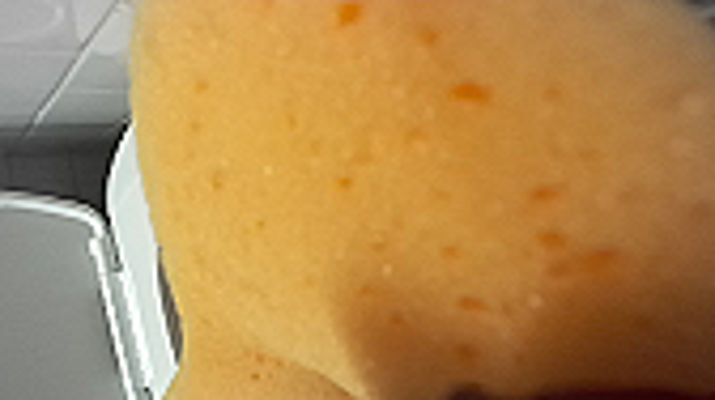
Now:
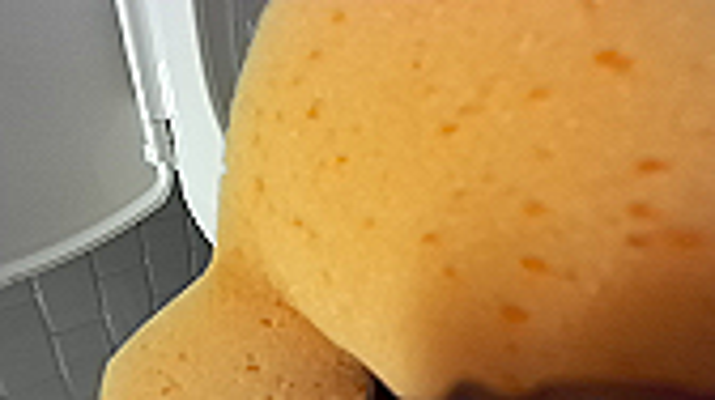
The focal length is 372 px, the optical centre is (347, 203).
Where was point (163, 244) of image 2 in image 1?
out of view
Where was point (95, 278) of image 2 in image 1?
out of view
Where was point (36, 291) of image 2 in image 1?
out of view
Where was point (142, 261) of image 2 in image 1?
out of view
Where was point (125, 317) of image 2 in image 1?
out of view
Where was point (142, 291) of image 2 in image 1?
out of view
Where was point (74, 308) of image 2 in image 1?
out of view
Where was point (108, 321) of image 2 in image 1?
out of view
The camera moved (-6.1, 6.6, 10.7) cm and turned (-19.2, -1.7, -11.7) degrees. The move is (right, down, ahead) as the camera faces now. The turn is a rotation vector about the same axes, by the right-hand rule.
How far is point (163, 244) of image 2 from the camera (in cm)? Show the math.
Match in image 1: out of view, so can't triangulate
Depth ≈ 67.1 cm
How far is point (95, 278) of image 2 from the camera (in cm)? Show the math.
Match in image 1: out of view, so can't triangulate
Depth ≈ 60.6 cm
